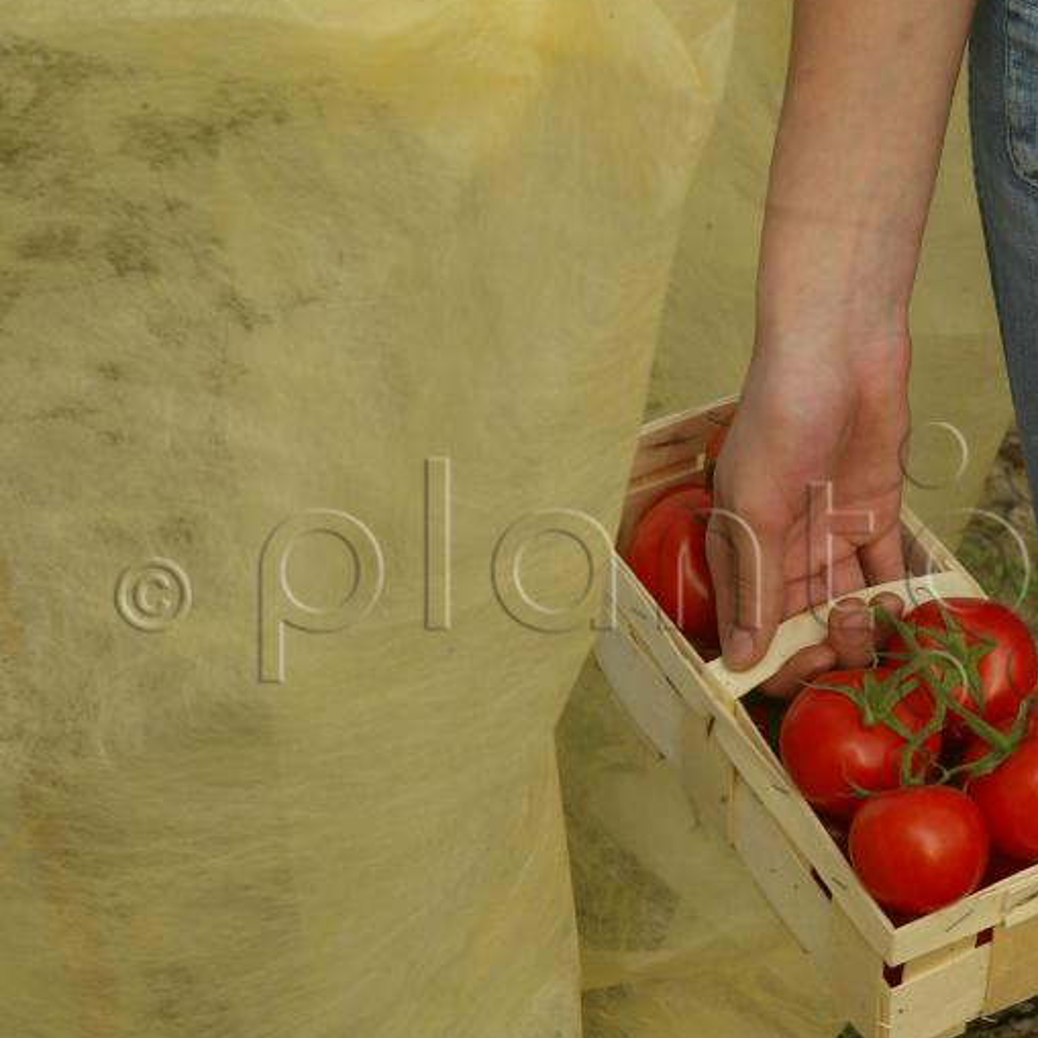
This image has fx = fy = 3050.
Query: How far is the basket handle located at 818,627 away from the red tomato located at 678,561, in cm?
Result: 7.6 cm
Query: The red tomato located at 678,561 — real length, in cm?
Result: 7.9 cm
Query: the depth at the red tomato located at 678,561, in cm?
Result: 150.4 cm
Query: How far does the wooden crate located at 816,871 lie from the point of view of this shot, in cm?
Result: 141.2 cm
